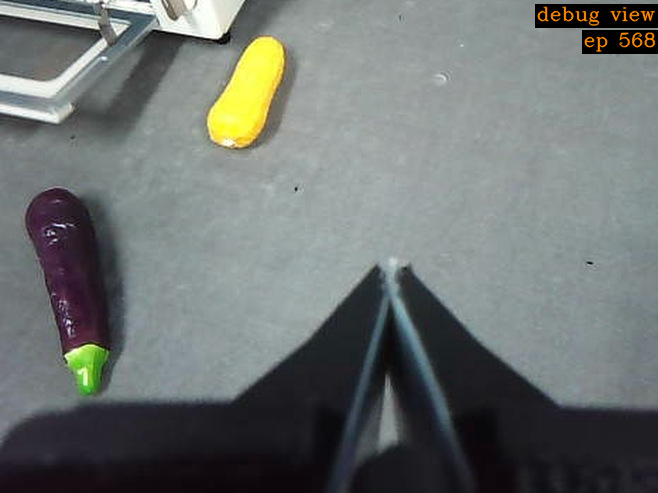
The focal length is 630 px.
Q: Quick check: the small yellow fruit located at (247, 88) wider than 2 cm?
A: yes
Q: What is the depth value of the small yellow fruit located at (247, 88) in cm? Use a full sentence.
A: Seen from the camera, the small yellow fruit located at (247, 88) lies at a depth of 56.4 cm.
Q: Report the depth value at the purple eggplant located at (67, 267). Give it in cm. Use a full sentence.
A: The range from the camera to the purple eggplant located at (67, 267) is 46.3 cm.
